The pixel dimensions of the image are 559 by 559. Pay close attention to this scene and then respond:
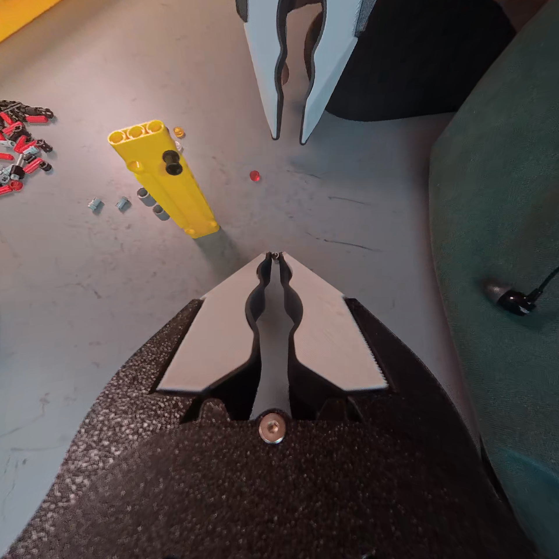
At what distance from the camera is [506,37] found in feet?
0.654

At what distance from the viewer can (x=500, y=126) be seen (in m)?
0.133

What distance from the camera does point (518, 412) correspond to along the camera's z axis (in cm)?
11.8

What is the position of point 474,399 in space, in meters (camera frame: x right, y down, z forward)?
(0.111, 0.068, 0.133)

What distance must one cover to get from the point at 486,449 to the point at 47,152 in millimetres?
379

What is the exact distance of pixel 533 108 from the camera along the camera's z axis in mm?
122

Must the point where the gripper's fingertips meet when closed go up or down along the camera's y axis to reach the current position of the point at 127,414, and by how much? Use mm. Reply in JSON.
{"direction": "down", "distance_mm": 48}

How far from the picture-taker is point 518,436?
11.6 cm

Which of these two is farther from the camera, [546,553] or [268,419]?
[546,553]

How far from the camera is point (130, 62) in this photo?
0.227 metres

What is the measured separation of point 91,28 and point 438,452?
16.41 inches

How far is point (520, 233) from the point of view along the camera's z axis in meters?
0.124

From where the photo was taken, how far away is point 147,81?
0.221 meters

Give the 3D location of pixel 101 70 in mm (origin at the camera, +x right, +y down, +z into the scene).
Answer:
(-171, -200, 225)

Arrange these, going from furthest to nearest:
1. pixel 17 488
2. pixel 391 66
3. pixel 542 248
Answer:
pixel 391 66 > pixel 17 488 > pixel 542 248

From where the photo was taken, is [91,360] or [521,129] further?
[91,360]

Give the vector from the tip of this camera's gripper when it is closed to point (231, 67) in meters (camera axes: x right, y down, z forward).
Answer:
(-0.046, -0.187, 0.071)

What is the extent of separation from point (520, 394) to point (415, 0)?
32.4 centimetres

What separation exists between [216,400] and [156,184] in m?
0.111

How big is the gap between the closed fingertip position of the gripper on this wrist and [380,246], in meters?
0.080

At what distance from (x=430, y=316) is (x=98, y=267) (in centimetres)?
24.3

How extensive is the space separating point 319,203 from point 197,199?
0.093 m

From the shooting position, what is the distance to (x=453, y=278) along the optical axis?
0.148m

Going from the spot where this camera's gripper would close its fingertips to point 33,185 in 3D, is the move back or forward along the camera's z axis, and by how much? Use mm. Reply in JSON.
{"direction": "forward", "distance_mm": 42}

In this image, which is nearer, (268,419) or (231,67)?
(268,419)

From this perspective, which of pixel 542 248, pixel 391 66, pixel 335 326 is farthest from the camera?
pixel 391 66

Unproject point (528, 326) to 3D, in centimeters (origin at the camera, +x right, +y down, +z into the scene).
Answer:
(12.7, 2.4, 11.9)
